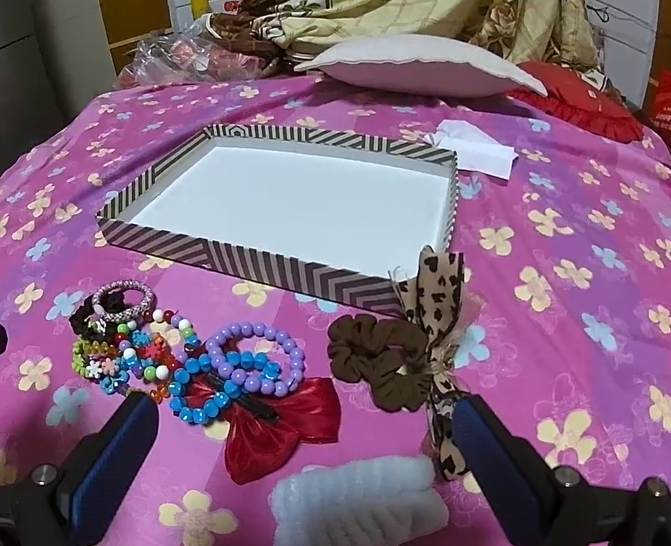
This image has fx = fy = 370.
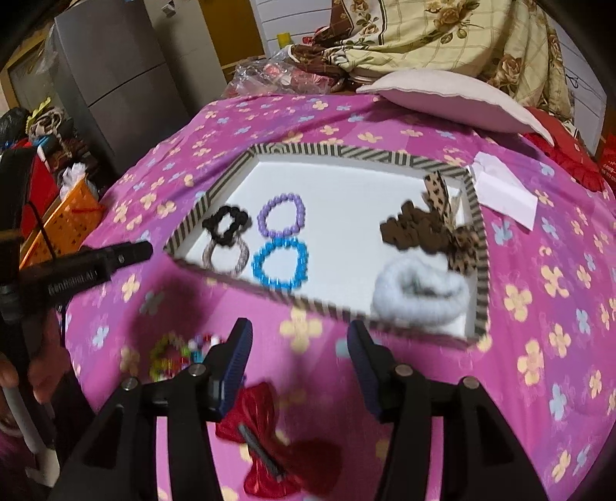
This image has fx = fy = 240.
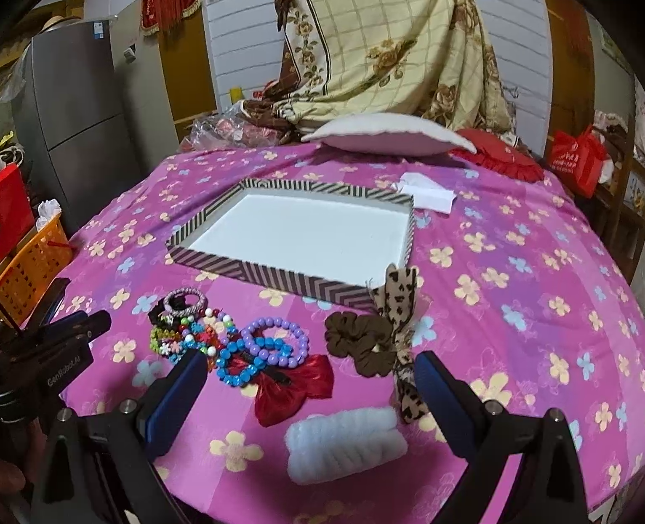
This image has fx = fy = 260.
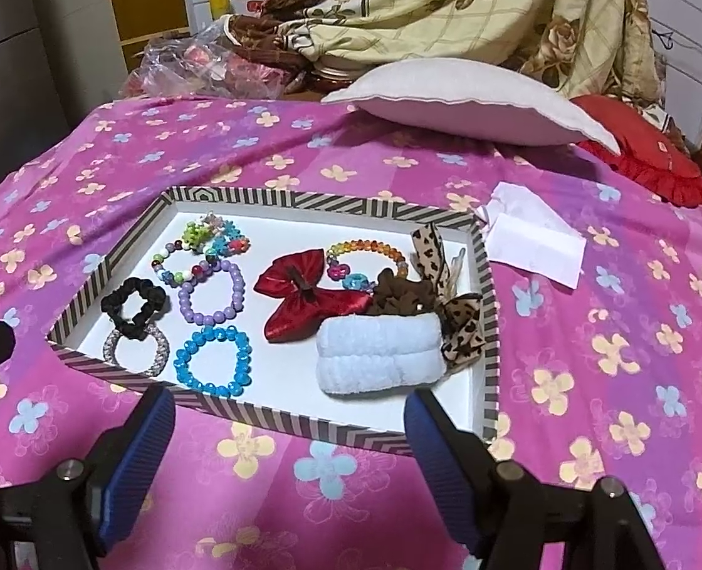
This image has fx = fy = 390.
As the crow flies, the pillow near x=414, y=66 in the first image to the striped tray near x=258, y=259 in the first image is 18.4 inches.
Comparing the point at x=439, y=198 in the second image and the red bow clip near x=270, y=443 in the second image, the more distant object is the point at x=439, y=198 in the second image.
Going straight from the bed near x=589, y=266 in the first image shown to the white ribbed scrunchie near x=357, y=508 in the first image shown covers 12.7 inches.
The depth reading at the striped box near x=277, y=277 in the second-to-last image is 11.2 inches.
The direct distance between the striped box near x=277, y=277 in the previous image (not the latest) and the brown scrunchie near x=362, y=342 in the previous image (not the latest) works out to 4.8 inches.
